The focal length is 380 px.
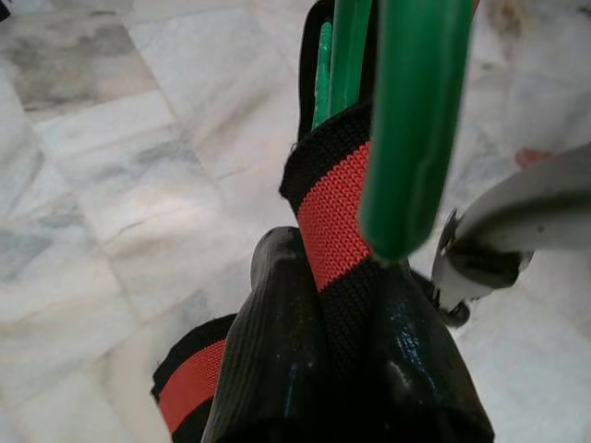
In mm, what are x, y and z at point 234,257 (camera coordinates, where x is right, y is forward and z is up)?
(-137, 796, -77)

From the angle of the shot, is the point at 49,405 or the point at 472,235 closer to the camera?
the point at 472,235

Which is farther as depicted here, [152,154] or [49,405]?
[152,154]

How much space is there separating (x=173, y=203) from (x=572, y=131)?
1000mm

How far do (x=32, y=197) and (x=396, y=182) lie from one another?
38.59 inches

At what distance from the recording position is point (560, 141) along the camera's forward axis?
92.7 cm

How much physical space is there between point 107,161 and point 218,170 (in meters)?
0.260

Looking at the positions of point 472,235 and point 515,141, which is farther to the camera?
point 515,141

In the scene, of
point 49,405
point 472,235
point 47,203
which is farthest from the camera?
point 47,203

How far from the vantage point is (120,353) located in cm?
72.9

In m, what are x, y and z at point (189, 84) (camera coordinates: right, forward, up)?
(-0.273, 0.935, 0.344)

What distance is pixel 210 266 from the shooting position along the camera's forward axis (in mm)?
789

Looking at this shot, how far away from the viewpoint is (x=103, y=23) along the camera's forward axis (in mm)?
987

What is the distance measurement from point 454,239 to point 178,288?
0.558 metres

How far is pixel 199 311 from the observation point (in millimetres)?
757

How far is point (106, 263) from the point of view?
78.6cm

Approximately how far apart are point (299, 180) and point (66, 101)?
1.059 meters

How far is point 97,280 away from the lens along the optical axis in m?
0.775

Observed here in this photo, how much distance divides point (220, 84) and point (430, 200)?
3.131 feet

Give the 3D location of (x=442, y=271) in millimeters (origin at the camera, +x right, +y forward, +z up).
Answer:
(193, 496, -68)

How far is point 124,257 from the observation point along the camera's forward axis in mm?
791

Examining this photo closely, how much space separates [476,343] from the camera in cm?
74.5

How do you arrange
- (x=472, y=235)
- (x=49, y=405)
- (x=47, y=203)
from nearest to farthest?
(x=472, y=235), (x=49, y=405), (x=47, y=203)
